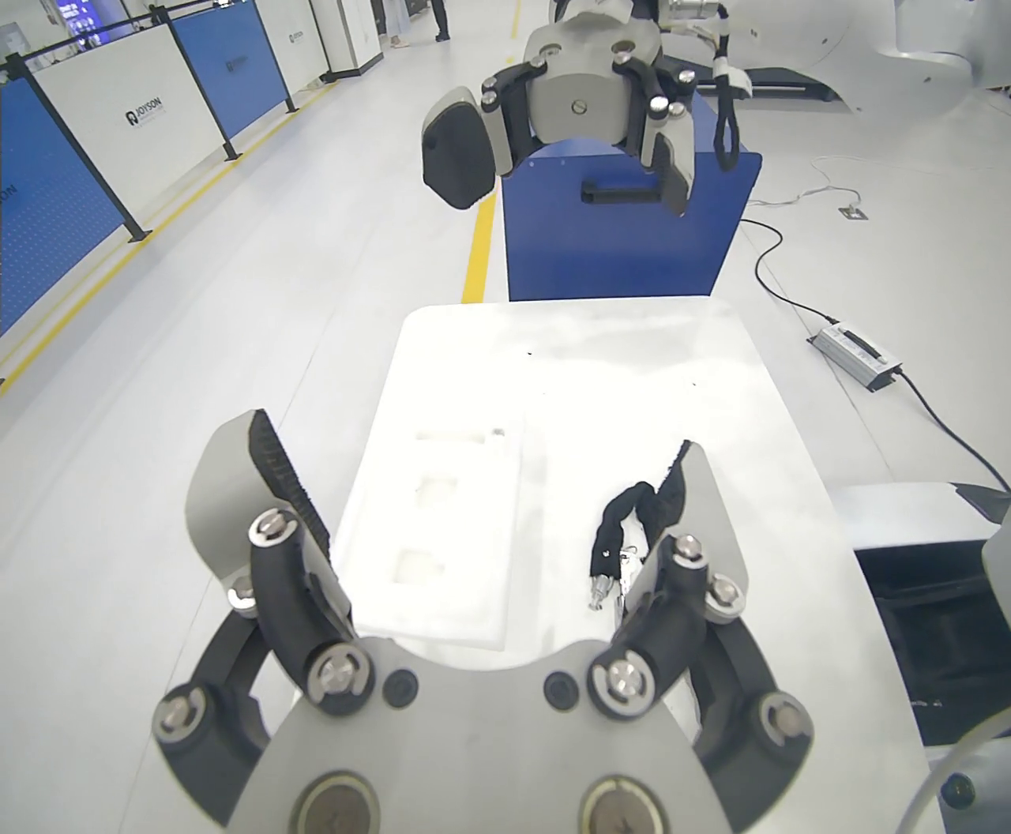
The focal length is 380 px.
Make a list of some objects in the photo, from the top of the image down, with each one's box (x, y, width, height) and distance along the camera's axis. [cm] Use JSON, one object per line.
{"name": "blue barrier panel", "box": [174, 0, 112, 138], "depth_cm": 308.9}
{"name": "white barrier panel", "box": [256, 0, 72, 93], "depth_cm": 391.7}
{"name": "white barrier panel", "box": [36, 25, 187, 187], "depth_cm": 234.9}
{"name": "silver power adapter", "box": [808, 322, 93, 70], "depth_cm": 125.6}

